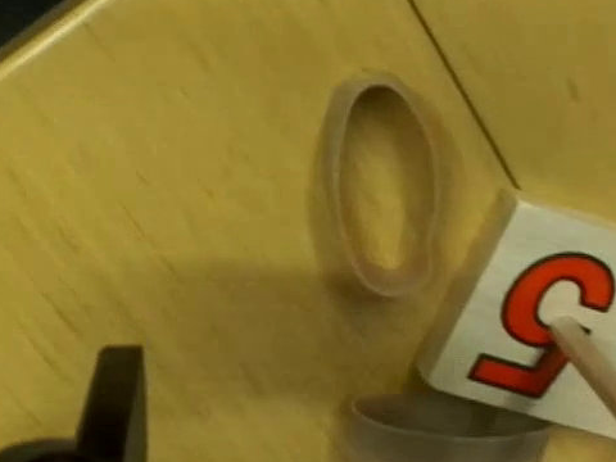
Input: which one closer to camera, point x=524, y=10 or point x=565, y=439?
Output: point x=524, y=10
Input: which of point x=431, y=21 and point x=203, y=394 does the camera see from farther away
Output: point x=203, y=394
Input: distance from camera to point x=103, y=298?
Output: approx. 231 mm
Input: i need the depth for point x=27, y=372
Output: approx. 236 mm
